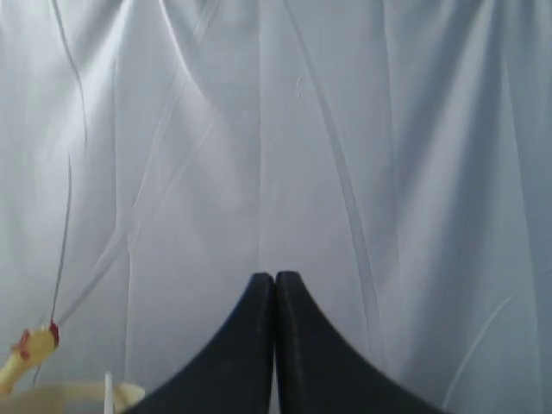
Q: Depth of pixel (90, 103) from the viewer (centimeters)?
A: Pixel (90, 103) is at a depth of 85.4 cm.
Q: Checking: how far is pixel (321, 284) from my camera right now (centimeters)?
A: Pixel (321, 284) is at a depth of 80.9 cm.
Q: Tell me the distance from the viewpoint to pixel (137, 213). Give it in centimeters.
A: The depth of pixel (137, 213) is 83.1 cm.
